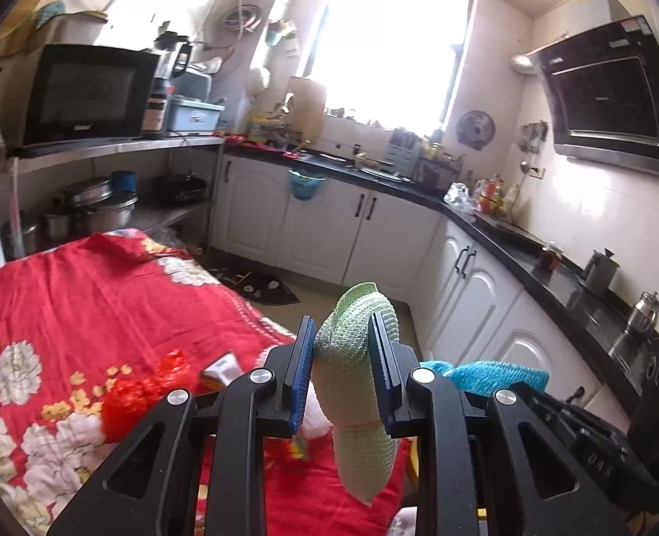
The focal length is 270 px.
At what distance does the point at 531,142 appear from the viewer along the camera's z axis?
1.310 m

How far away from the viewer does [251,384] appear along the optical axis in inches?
2.91

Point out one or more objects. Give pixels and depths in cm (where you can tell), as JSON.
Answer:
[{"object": "range hood", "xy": [614, 97]}, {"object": "steel shelf", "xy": [130, 145], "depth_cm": 64.9}, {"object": "microwave", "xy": [87, 94]}]

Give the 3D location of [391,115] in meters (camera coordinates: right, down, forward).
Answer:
(0.441, -1.085, 1.711)

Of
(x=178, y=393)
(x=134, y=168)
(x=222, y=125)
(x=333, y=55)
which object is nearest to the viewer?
(x=178, y=393)

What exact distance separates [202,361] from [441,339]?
3.221 ft

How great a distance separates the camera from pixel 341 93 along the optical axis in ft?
5.540

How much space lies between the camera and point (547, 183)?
1.162 meters

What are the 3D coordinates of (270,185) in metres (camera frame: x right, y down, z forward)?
(-0.320, -0.437, 1.400)

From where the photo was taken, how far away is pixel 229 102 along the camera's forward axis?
1.448 m

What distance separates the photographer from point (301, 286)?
5.409 ft

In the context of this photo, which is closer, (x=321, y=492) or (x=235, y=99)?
(x=321, y=492)

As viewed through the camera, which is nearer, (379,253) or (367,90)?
(379,253)

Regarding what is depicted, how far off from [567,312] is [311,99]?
6.133 feet

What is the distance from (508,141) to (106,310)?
2.328 metres

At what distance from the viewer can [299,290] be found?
162.1 centimetres

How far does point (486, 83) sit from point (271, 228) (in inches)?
74.03

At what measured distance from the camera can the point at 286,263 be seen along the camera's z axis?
159.5 centimetres
